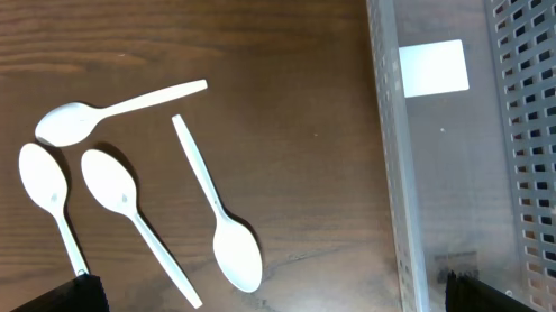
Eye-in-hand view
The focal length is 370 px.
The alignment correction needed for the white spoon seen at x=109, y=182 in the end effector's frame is 14 cm left and 8 cm down.
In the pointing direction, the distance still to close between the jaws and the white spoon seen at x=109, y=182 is 21 cm.
